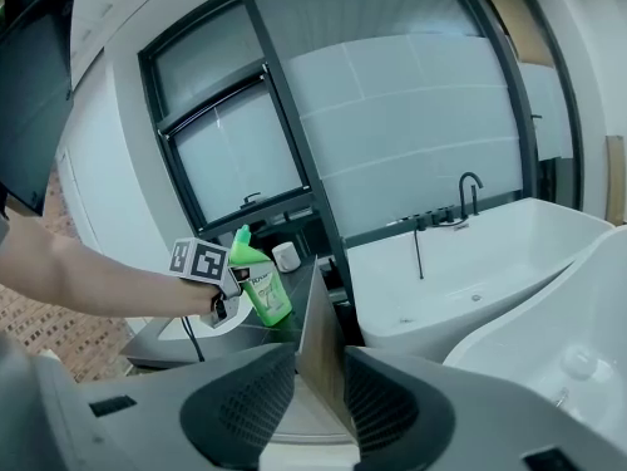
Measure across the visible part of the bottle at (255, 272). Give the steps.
Real span: about 22.4 cm
Endpoints: (235, 235), (283, 320)
Span in the image = sqrt((283 - 235)^2 + (320 - 235)^2) = 98 px
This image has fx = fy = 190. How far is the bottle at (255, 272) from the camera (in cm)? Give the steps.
Depth = focal length * real span / span in the image = 190 * 22.4 / 98 = 43.4 cm
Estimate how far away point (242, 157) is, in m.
1.086
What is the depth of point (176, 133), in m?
0.992
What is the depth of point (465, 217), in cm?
101.9
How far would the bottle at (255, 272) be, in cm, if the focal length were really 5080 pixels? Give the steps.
Depth = focal length * real span / span in the image = 5080 * 22.4 / 98 = 1161.1 cm
